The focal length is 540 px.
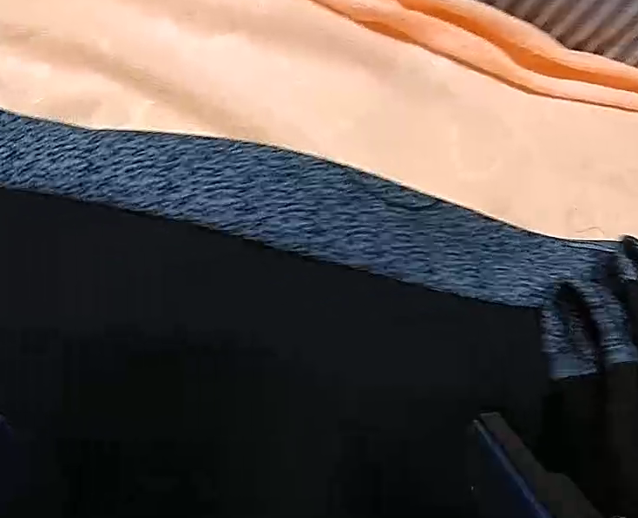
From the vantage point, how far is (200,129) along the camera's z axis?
0.202 metres

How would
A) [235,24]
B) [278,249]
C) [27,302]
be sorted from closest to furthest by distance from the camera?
[27,302]
[278,249]
[235,24]

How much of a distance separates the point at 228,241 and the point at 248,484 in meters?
0.074

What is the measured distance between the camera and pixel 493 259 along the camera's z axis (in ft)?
0.675

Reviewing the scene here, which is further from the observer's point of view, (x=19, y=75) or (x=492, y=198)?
(x=492, y=198)

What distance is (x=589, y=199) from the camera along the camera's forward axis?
0.838 ft

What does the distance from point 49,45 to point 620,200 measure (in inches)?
11.54

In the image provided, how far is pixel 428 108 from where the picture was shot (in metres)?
0.244

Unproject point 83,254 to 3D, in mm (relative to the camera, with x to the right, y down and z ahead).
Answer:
(-68, -1, 145)

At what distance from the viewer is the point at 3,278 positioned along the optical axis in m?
0.135

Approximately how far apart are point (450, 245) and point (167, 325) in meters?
0.110

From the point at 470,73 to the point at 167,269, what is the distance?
0.193 metres

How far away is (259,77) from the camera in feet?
0.721

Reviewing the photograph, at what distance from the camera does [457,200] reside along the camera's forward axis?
233 mm

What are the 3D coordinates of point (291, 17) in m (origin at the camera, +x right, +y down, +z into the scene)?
(-0.010, -0.111, 0.229)

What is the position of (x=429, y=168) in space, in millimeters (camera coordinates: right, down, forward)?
(50, -40, 235)

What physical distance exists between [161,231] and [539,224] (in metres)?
0.177

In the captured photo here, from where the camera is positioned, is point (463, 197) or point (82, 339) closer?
point (82, 339)

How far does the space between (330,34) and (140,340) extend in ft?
0.548

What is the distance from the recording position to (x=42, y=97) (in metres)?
0.184

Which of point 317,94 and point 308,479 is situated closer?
point 308,479

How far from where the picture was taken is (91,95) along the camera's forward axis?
0.190 metres

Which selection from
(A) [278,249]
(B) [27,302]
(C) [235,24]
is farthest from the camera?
(C) [235,24]
